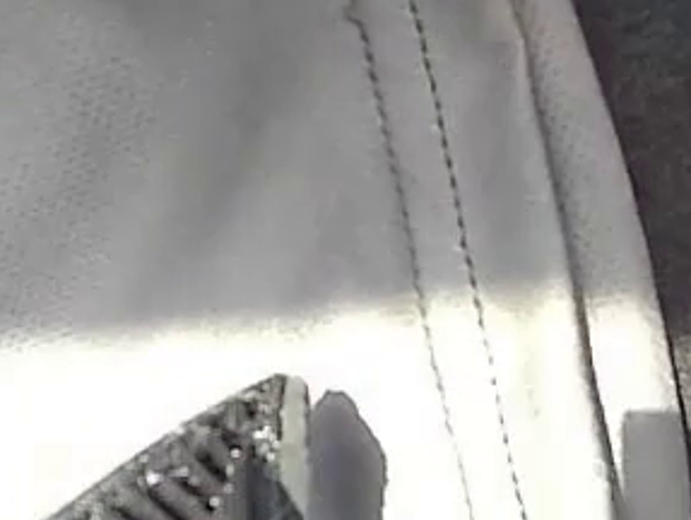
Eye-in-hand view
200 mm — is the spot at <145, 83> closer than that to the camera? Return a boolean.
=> true
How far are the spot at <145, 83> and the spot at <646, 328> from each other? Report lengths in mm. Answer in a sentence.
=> A straight line from the spot at <145, 83> to the spot at <646, 328> would be 76 mm long.
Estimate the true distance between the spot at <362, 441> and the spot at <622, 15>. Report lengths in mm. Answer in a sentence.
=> The spot at <362, 441> and the spot at <622, 15> are 70 mm apart.
